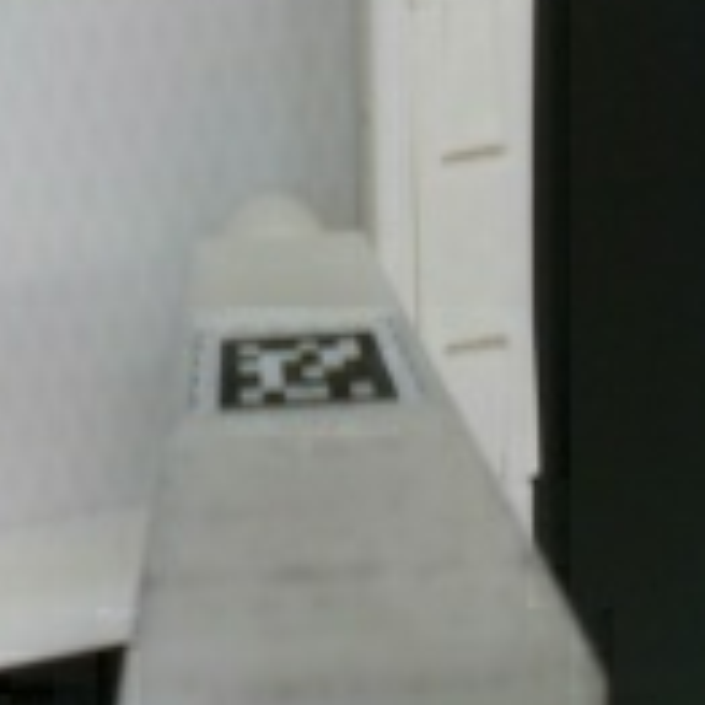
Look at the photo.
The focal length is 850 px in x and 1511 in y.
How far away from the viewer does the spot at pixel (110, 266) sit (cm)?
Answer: That's 17.3 centimeters.
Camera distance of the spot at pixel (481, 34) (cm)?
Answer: It's 15.1 centimeters away.
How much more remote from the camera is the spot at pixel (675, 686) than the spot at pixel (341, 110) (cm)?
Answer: It's 3.0 centimeters farther away.
